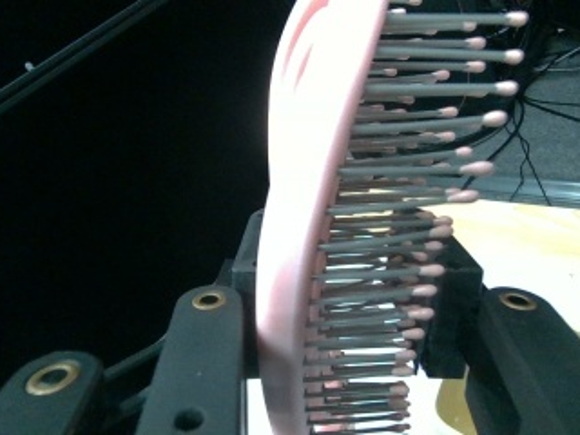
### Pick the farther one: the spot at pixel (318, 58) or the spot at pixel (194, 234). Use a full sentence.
Of the pair the spot at pixel (318, 58) and the spot at pixel (194, 234), the one farther out is the spot at pixel (194, 234).

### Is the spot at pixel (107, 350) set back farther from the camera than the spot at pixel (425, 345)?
Yes.

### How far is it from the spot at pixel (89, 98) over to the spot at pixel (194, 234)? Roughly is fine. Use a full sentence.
Going straight from the spot at pixel (89, 98) to the spot at pixel (194, 234) covers 48 cm.

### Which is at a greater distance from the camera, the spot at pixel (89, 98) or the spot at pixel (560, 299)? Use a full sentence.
Between the spot at pixel (89, 98) and the spot at pixel (560, 299), the object deeper in the scene is the spot at pixel (89, 98).

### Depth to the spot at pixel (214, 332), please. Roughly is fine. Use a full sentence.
The distance between the lens and the spot at pixel (214, 332) is 7 cm.

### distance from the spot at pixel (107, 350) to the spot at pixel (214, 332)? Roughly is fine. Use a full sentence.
Measured point to point, the spot at pixel (107, 350) and the spot at pixel (214, 332) are 123 cm apart.

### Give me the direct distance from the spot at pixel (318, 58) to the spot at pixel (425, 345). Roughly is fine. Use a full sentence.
Going straight from the spot at pixel (318, 58) to the spot at pixel (425, 345) covers 6 cm.

